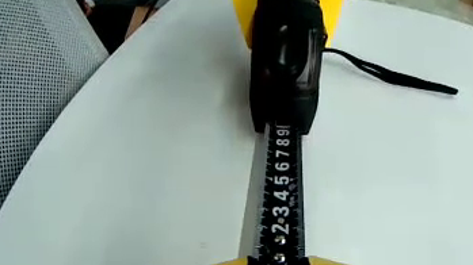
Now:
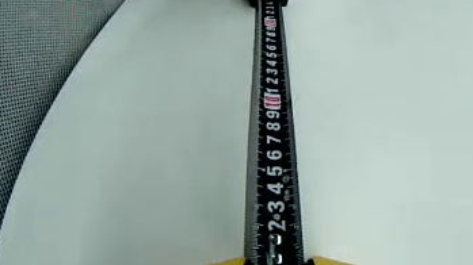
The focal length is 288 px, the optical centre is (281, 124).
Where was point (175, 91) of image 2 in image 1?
out of view
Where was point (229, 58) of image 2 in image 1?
[208, 244]
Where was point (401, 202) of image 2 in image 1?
out of view
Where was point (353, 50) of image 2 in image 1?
[392, 243]
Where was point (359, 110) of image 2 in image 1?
out of view
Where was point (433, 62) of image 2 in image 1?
out of view
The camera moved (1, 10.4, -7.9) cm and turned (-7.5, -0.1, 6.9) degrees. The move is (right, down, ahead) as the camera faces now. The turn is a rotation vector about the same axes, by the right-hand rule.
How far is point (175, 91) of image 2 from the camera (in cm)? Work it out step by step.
In image 1: out of view, so can't triangulate
Depth ≈ 20.6 cm
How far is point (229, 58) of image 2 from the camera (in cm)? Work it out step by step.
In image 1: (208, 244)
Lens distortion: too large to triangulate
Depth ≈ 22.9 cm
